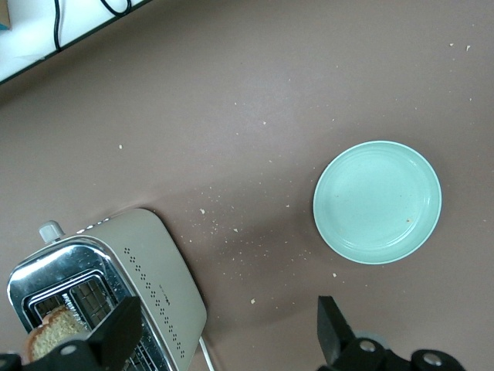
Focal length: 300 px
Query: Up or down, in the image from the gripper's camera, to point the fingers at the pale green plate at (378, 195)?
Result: up
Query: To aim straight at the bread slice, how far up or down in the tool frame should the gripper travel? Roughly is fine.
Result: down: 12 cm
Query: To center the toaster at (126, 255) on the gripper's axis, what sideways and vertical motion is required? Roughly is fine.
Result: left: 14 cm, down: 4 cm
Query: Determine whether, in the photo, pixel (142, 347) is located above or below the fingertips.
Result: below
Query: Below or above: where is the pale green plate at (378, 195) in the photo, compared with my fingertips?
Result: above
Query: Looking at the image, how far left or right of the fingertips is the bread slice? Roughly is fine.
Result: left: 22 cm
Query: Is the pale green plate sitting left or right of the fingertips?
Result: right
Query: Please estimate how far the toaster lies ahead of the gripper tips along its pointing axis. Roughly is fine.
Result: 20 cm
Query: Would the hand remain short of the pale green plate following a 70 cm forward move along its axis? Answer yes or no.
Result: no
